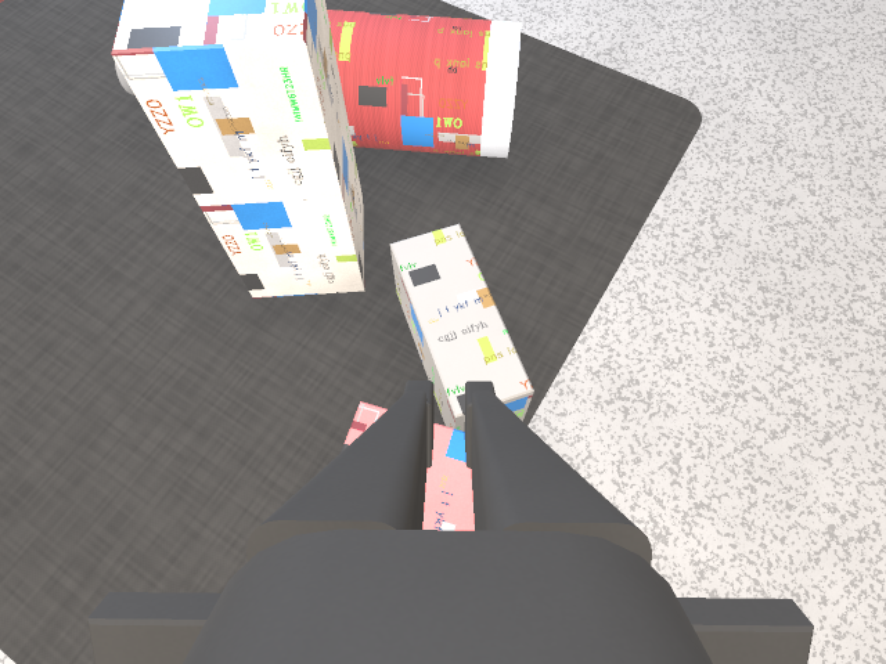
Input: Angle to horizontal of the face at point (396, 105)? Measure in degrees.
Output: 65°.
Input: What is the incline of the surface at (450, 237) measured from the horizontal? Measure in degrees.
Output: 0°.
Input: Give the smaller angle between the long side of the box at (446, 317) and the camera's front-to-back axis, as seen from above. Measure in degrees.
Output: 19°.
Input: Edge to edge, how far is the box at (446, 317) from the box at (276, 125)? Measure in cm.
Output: 1.7 cm.
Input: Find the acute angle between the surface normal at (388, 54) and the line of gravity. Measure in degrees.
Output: 25°.
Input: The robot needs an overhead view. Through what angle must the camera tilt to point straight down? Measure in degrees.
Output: 26°.
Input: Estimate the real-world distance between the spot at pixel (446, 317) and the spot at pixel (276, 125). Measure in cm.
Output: 9.9 cm.
